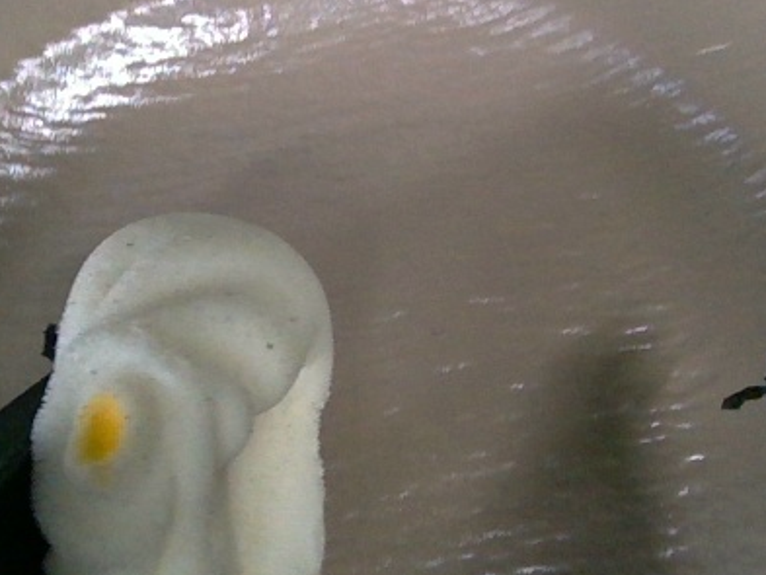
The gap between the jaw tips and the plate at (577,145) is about 6.4 cm.
